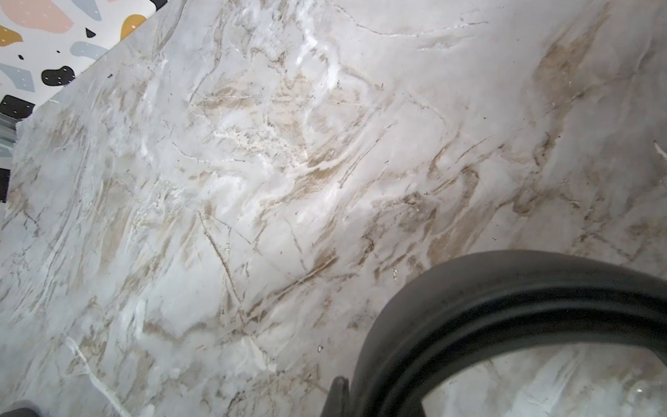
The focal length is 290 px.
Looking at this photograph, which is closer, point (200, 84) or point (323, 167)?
point (323, 167)

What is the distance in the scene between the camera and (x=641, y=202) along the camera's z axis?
12.6 centimetres

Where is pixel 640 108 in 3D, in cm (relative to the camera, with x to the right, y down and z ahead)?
(15.7, -4.8, 13.8)

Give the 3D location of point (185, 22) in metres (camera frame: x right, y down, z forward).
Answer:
(-0.162, -0.193, 0.355)

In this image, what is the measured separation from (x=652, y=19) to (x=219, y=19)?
13.77 inches

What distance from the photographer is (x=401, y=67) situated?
209 mm

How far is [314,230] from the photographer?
0.20 m

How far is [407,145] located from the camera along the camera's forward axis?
0.19 meters

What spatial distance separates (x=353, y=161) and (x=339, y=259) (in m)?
0.06

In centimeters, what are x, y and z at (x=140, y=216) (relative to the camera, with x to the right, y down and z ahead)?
(-17.8, 0.8, 29.0)

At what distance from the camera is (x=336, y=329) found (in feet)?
0.57

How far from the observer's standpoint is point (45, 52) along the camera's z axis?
433 millimetres

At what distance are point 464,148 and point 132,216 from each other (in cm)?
29.9

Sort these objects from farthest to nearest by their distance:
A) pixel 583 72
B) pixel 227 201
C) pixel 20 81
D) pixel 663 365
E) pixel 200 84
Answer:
pixel 20 81, pixel 200 84, pixel 227 201, pixel 583 72, pixel 663 365

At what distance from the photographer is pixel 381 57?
0.721 feet

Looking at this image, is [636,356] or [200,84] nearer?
[636,356]

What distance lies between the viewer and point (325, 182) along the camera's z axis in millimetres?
209

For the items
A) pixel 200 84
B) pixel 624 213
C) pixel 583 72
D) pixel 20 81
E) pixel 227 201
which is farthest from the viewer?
pixel 20 81

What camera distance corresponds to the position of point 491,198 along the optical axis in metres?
0.16

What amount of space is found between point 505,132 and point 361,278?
11.7 cm

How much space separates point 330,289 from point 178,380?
5.23 inches

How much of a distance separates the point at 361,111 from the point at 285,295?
5.20 inches

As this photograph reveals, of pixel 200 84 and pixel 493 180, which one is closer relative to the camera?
pixel 493 180
